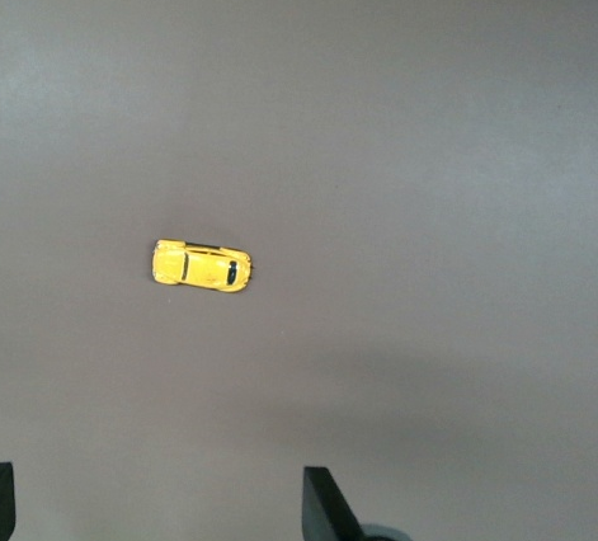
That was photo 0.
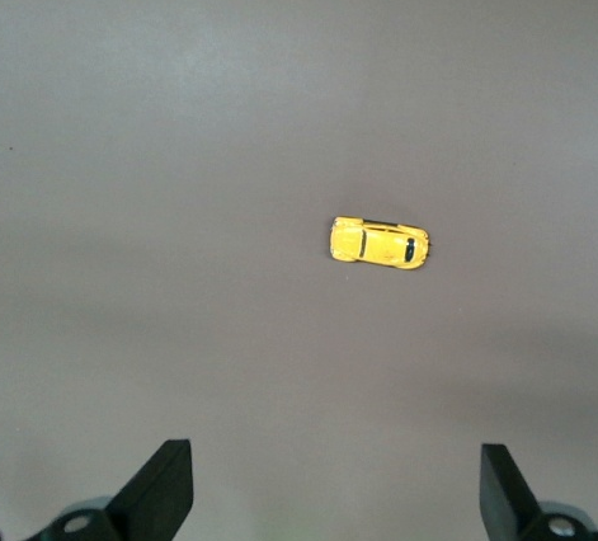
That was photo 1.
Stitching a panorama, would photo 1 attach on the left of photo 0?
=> yes
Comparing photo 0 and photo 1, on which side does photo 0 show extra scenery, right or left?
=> right
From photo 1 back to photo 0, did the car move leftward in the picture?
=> yes
